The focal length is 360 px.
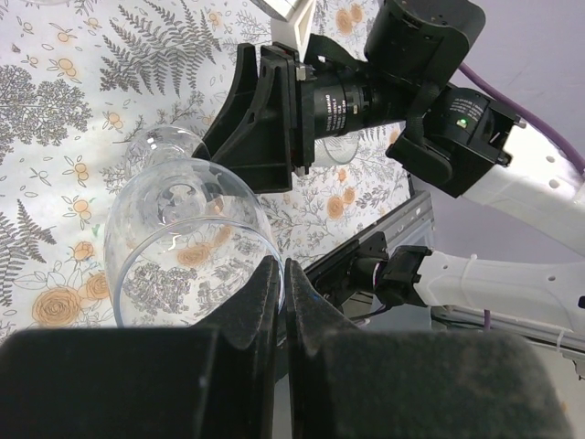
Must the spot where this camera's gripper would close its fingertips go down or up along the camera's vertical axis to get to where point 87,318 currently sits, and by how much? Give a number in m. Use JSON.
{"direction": "down", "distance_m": 0.077}

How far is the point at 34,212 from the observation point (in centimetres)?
32.0

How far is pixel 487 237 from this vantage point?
0.736 m

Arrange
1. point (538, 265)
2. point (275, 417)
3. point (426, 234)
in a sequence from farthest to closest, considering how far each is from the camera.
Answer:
1. point (426, 234)
2. point (275, 417)
3. point (538, 265)

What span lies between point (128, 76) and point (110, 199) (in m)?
0.129

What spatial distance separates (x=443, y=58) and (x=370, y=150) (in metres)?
0.406

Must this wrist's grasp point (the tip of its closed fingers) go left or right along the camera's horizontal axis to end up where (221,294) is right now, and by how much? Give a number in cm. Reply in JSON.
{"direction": "left", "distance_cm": 2.5}

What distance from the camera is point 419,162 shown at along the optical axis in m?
0.294

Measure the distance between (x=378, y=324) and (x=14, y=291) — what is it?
0.582 m

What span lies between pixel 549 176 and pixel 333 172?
1.100ft

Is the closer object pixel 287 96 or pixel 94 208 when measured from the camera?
pixel 287 96

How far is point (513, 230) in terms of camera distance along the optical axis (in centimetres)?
69.4

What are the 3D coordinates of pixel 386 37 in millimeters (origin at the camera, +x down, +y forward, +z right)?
(-129, 248, 70)

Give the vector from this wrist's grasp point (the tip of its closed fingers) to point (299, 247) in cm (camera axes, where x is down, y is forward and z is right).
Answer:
(1.9, 39.2, 2.2)

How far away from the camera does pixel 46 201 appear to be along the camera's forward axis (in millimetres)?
325

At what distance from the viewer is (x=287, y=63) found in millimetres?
237

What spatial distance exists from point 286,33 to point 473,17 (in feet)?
0.407

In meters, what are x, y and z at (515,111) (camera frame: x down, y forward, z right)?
(-0.090, 0.287, 0.186)

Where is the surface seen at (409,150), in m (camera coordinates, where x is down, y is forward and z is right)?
(-0.059, 0.290, 0.101)

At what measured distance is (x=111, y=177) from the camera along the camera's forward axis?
0.361m

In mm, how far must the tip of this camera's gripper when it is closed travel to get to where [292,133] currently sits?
153

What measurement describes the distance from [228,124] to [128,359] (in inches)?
11.40

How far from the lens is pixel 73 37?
13.08 inches

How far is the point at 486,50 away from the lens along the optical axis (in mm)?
604

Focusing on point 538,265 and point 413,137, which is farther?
point 538,265

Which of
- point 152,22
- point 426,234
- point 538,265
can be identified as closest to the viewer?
point 152,22

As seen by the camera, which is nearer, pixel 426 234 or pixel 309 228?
pixel 309 228
